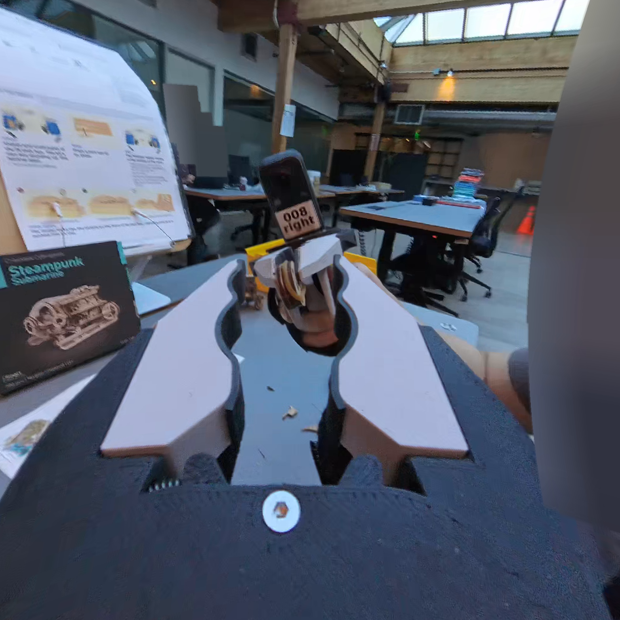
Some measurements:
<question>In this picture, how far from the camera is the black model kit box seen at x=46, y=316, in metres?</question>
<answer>0.413 meters.</answer>
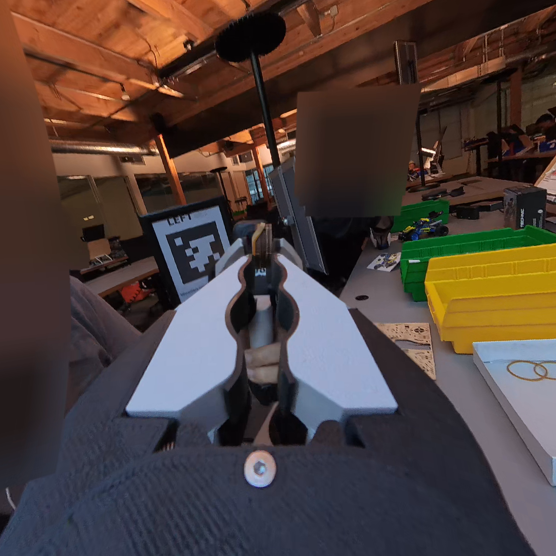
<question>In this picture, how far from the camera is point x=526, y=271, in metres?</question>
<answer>0.537 meters.</answer>
